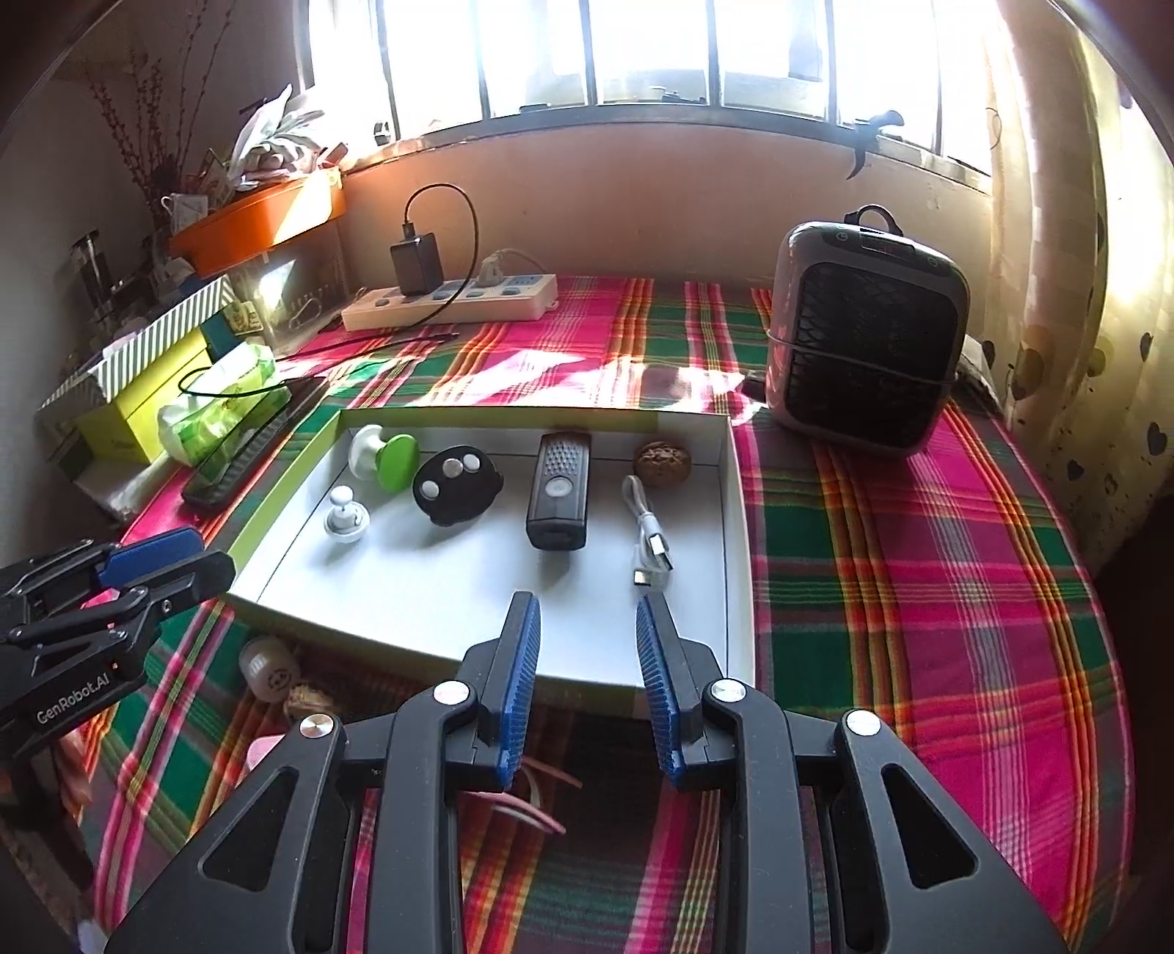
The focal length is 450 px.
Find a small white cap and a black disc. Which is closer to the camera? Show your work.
Small white cap: at (270, 666), depth ≈ 14.9 cm
Black disc: at (456, 485), depth ≈ 22.5 cm
Depths: 14.9 < 22.5
Answer: small white cap
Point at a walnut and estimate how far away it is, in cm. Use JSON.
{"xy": [309, 703], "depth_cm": 13.6}
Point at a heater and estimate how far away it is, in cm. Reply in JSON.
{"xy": [866, 338], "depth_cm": 19.8}
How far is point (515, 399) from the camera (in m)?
0.312
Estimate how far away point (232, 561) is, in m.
0.142
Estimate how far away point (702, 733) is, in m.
0.072
